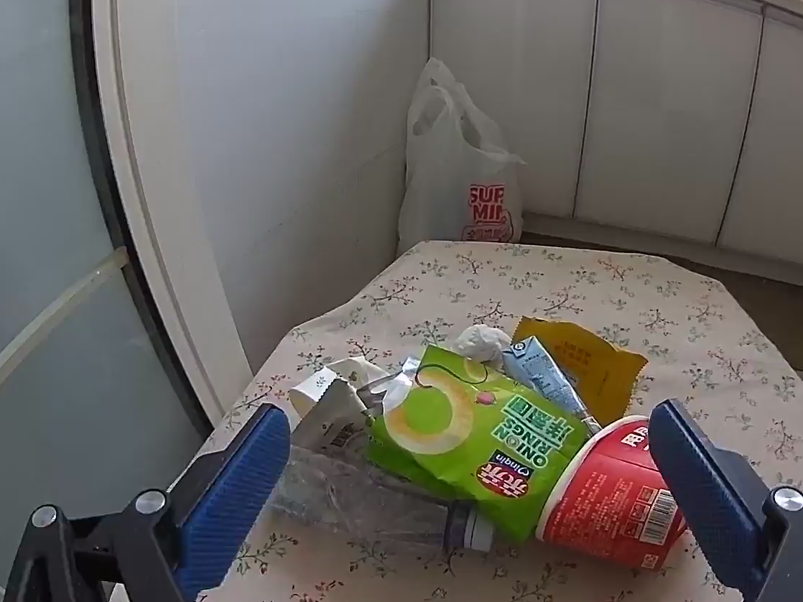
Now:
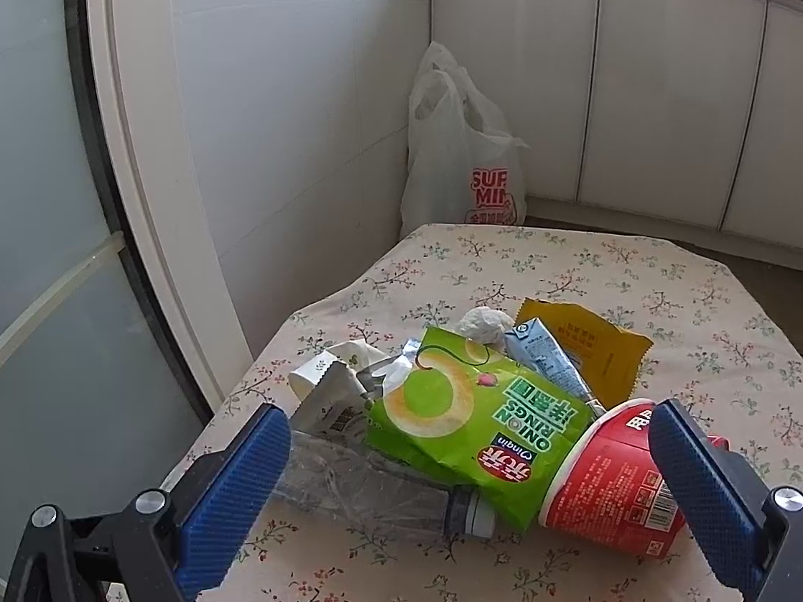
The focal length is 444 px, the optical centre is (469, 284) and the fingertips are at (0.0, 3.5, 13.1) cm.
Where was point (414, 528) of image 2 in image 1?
[414, 542]
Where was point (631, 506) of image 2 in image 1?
[626, 520]
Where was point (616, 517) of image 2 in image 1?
[612, 531]
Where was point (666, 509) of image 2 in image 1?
[660, 524]
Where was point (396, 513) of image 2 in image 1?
[396, 528]
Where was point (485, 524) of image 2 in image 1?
[483, 538]
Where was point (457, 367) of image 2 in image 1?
[456, 385]
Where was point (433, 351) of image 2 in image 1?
[432, 369]
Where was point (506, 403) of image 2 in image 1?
[504, 421]
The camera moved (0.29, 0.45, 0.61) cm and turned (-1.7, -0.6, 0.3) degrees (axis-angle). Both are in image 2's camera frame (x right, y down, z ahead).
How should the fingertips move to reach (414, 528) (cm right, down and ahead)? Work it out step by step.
In image 1: (414, 542)
Lens distortion: too large to triangulate
Depth by eye ≈ 25.7 cm
Right of the camera ≈ -3.5 cm
Down from the camera ≈ 15.9 cm
From the fingertips = (right, down, depth) - fingertips = (-3.5, 15.9, 25.7) - (0.0, 3.5, 13.1) = (-3.5, 12.4, 12.6) cm
Would closing now pinch that exact spot? no
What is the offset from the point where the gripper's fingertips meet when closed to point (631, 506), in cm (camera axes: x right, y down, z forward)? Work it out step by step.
In image 1: (626, 520)
Lens distortion: too large to triangulate
Depth by eye ≈ 22.6 cm
Right of the camera ≈ 9.6 cm
Down from the camera ≈ 13.1 cm
From the fingertips = (right, down, depth) - fingertips = (9.6, 13.1, 22.6) - (0.0, 3.5, 13.1) = (9.6, 9.6, 9.5) cm
Would closing now pinch that exact spot? no
